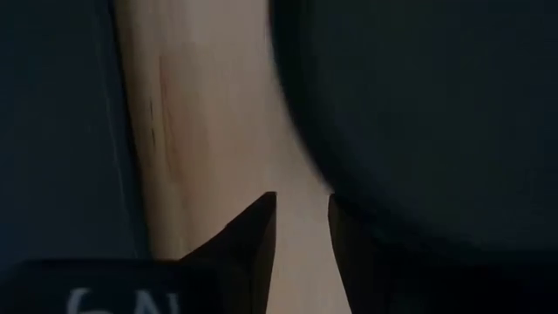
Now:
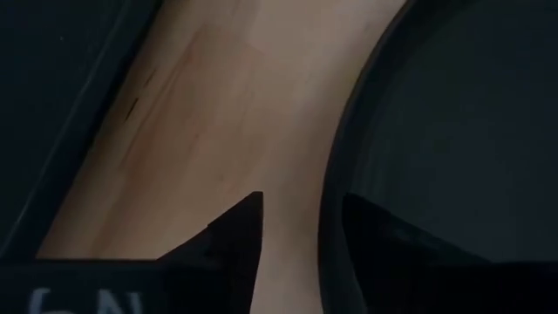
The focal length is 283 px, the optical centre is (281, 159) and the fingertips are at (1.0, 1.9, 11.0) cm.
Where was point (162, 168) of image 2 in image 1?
[197, 172]
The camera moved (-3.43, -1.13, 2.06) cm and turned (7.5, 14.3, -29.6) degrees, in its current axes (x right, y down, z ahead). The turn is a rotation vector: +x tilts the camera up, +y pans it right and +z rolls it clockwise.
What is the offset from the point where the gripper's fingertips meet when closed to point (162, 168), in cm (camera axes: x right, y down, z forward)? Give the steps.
Match in image 1: (197, 172)
Lens distortion: small
With the camera's turn undone = (197, 172) rotated by (-7.5, -14.3, 29.6) degrees = (110, 143)
Parallax in x = 110 - 162 = -52 px
Pixels from centre = 110 - 281 = -171 px
Depth = (focal length × move right - pixels from centre × move ahead) / parallax = (283 × (-3.43) - (-171) × 2.06) / (-52) = (-970.69 - (-352.26)) / (-52) = -618.43 / (-52) = 11.9 cm
Right of the camera = (x - centre x) × depth / focal length = (162 - 281) × 11.9 / 283 = -5.0 cm
Down from the camera = (y - centre y) × depth / focal length = (168 - 159) × 11.9 / 283 = 0.4 cm
Offset = (right, down, depth) - fingertips = (-5.0, 0.4, 11.9) - (1.0, 1.9, 11.0) = (-6.0, -1.5, 0.9) cm
Between the fingers? no
